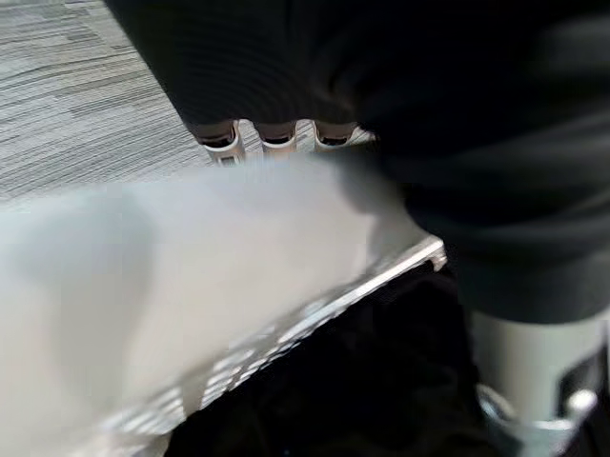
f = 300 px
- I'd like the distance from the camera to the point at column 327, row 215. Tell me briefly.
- It's roughly 6.2 cm from the lens.
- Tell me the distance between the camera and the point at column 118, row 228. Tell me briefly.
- About 4.4 cm from the camera.
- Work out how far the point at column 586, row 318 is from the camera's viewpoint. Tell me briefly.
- Its depth is about 5.8 cm.
